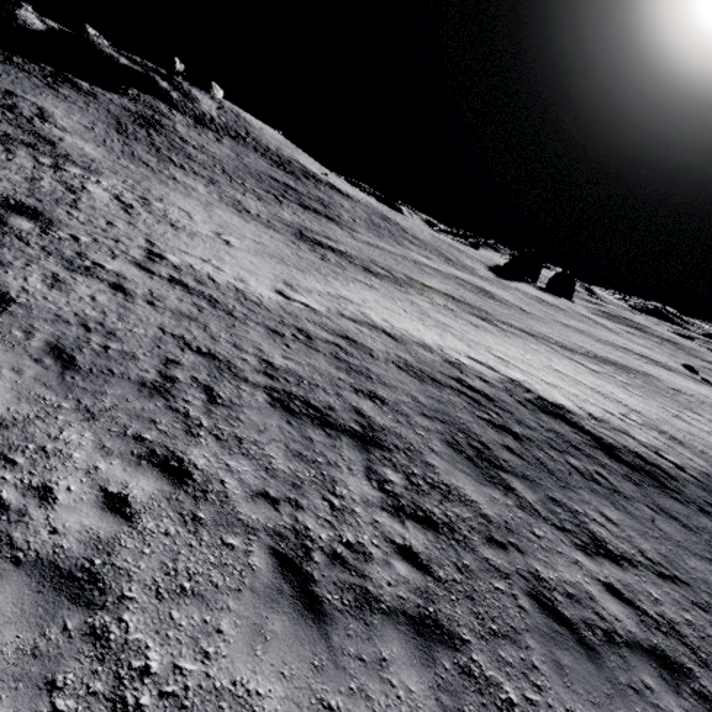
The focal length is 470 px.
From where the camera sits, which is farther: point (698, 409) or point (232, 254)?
point (698, 409)

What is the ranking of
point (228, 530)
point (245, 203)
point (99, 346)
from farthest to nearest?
point (245, 203)
point (99, 346)
point (228, 530)

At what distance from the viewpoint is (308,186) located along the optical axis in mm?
60576

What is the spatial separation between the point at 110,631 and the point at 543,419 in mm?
13474

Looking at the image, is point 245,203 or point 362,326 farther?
point 245,203

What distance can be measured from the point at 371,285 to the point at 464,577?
2168 cm

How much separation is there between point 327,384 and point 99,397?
16.7 ft

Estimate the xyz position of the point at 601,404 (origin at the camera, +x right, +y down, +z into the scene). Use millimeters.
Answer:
(10180, 2050, 19500)

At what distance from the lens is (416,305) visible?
26.5 meters

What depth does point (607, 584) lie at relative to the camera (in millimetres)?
8254

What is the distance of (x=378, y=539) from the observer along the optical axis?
695cm

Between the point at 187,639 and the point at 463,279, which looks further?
the point at 463,279

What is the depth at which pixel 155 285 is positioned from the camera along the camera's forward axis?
13392 millimetres

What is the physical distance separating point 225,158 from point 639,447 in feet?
160

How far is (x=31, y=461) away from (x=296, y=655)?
4.02m

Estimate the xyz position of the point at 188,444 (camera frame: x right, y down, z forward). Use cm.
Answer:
(-263, 139, 725)

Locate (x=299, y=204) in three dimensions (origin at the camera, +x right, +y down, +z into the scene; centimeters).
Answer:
(-581, -1546, 4848)

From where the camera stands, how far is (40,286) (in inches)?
410

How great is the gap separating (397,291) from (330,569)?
943 inches

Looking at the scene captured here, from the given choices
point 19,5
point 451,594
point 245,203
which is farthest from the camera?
point 19,5

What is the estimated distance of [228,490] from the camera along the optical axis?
6.62 meters

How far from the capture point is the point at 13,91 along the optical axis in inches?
1411

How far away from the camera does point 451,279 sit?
4576cm
